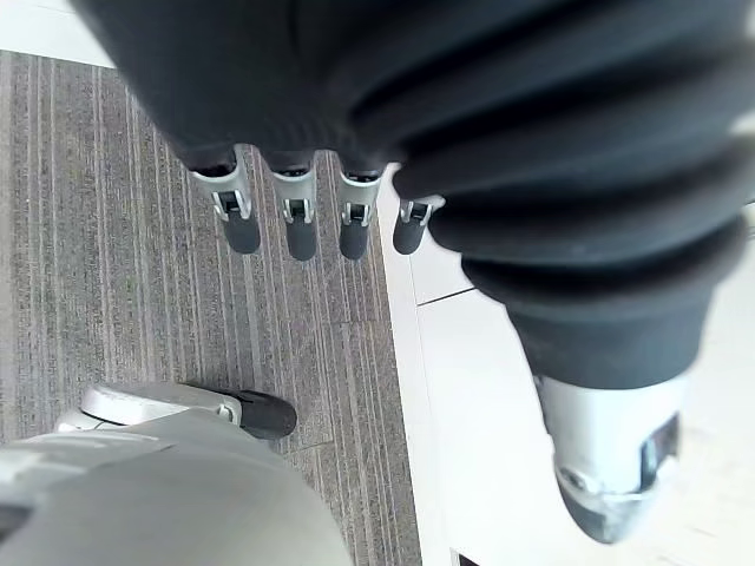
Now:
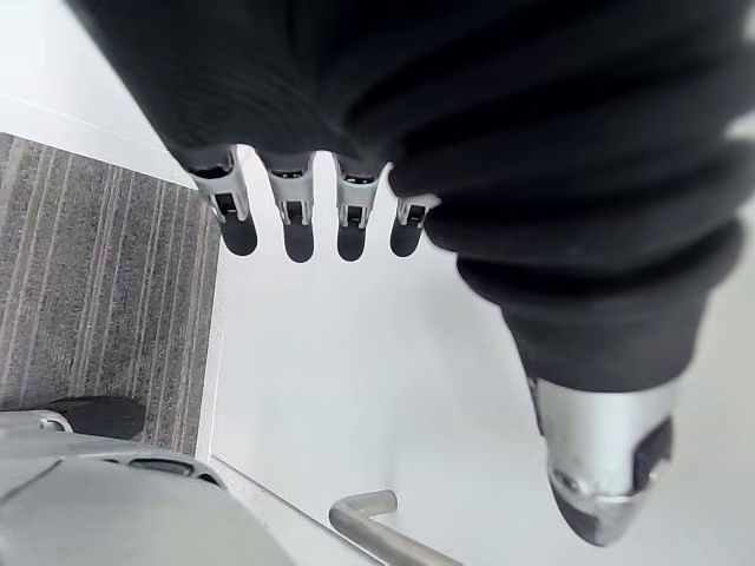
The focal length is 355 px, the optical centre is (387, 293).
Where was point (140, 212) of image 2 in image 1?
hidden
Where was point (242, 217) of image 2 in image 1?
on the gripper
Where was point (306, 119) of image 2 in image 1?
on the gripper
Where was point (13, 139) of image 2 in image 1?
hidden
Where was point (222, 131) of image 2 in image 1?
on the gripper
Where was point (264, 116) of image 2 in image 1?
on the gripper
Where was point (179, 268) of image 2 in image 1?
hidden
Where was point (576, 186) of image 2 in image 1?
on the gripper
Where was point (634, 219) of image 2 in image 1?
on the gripper
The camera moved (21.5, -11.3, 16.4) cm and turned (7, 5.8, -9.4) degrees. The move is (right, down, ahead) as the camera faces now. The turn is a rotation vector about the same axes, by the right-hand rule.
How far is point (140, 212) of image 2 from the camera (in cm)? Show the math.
In image 1: hidden, so can't triangulate
Depth by eye ≈ 54.3 cm
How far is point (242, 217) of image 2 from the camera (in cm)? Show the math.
In image 1: it moves with the camera, so can't triangulate
Depth by eye ≈ 15.0 cm
